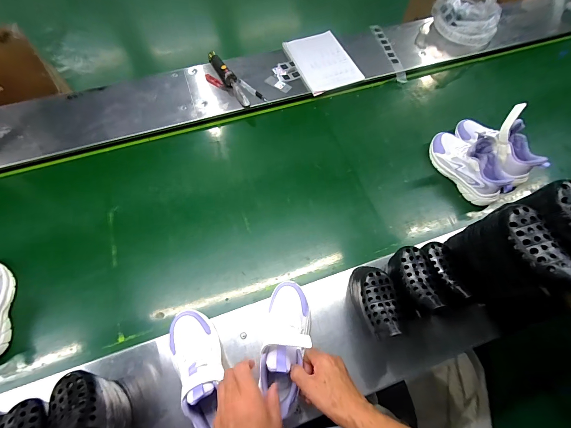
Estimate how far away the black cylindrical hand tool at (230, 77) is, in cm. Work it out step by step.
Opposite edges: (211, 51), (247, 107)
True span across the view ≈ 21.2 cm
Span in the image = sqrt((247 - 211)^2 + (107 - 51)^2) = 67 px
Focal length ≈ 270 px
Depth = focal length * true span / span in the image = 270 * 21.2 / 67 = 85.4 cm
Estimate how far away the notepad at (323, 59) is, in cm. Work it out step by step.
Opposite edges: (282, 44), (364, 78)
True span across the view ≈ 30.5 cm
Span in the image = sqrt((364 - 282)^2 + (78 - 44)^2) = 89 px
Depth = focal length * true span / span in the image = 270 * 30.5 / 89 = 92.5 cm
